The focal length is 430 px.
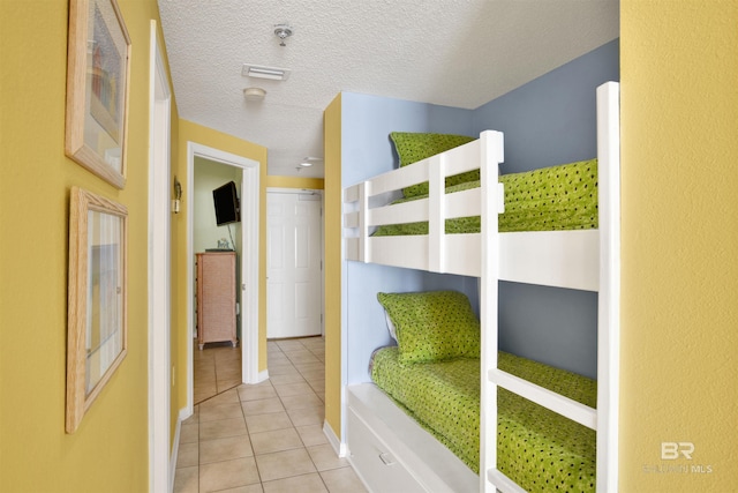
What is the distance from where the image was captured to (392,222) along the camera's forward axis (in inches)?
83.3

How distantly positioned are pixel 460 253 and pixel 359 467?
160 cm

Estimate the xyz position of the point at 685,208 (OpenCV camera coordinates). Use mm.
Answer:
(606, -73, 821)

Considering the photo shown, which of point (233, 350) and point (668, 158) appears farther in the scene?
point (233, 350)

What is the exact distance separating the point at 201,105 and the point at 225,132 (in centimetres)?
70

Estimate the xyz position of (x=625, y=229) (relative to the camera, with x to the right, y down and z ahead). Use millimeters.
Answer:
(566, -38, 947)

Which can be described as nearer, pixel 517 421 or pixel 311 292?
pixel 517 421

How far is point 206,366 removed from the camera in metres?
4.73

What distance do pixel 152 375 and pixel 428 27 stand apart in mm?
1867

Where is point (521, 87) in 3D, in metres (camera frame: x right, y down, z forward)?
(0.95, -0.99, 2.66)

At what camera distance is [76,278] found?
0.69m

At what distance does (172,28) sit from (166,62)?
0.98 ft

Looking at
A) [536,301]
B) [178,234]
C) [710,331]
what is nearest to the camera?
[710,331]

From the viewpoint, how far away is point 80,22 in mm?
688

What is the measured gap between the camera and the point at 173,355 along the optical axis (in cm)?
292

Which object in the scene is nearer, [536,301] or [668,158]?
[668,158]

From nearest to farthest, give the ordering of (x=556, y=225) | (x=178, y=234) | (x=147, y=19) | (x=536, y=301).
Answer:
(x=556, y=225)
(x=147, y=19)
(x=536, y=301)
(x=178, y=234)

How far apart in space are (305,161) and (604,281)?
422 centimetres

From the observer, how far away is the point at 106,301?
0.91 meters

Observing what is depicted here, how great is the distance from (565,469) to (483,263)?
642mm

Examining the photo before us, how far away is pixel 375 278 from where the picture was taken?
9.18ft

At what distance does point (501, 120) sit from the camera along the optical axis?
9.39 feet

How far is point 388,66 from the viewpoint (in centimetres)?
235
